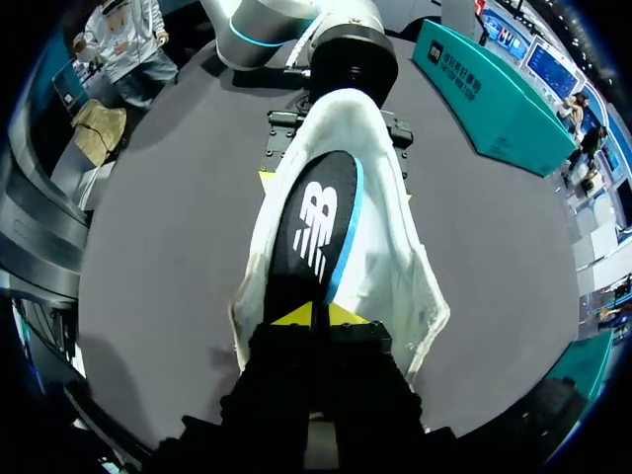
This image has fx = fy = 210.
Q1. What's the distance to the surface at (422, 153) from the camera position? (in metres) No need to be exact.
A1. About 0.24 metres

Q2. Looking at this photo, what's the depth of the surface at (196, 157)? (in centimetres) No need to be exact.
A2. About 22 centimetres

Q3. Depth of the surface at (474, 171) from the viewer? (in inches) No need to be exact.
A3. About 9 inches

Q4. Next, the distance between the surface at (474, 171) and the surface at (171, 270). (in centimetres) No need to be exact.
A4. About 40 centimetres

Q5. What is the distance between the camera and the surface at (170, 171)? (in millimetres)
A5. About 209 millimetres

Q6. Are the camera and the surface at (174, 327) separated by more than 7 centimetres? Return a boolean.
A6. True

